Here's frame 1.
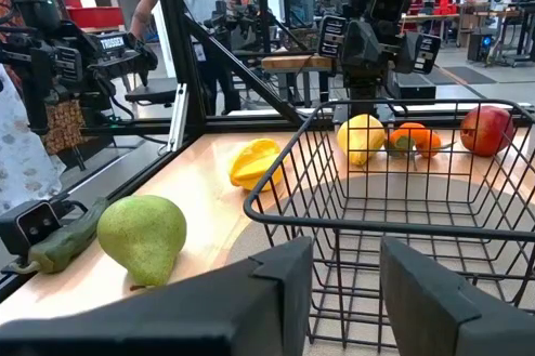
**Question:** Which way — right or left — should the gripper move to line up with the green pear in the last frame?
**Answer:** Left.

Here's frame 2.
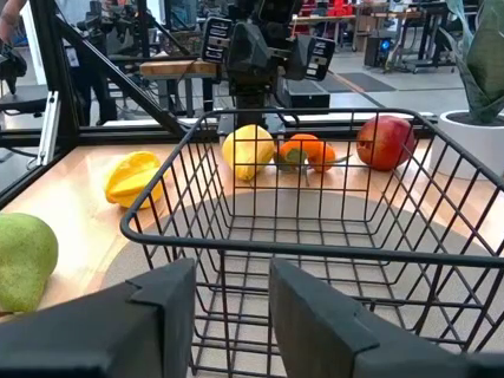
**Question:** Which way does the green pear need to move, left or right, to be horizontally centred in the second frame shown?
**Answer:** Right.

